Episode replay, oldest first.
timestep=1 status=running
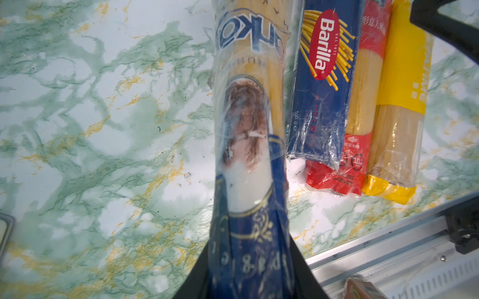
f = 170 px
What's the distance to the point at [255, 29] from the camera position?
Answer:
3.4 inches
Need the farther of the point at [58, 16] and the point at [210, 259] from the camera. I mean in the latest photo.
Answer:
the point at [58, 16]
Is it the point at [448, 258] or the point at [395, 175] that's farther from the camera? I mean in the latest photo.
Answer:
the point at [448, 258]
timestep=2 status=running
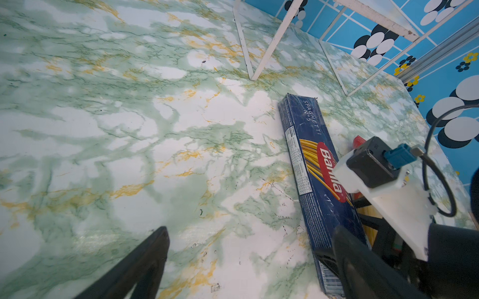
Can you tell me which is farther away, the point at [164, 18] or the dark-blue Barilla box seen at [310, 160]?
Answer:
the point at [164, 18]
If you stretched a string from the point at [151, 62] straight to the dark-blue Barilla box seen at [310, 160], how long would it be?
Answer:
10.6 inches
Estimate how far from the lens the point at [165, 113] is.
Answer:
8.8 inches
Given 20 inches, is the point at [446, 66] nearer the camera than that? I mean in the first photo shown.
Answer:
yep
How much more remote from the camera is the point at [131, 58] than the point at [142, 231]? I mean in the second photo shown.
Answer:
2.8 inches
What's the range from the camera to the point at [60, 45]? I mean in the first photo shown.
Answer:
8.1 inches
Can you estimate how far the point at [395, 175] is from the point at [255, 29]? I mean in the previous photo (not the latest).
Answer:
10.1 inches
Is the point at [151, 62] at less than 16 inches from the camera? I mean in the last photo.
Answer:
yep
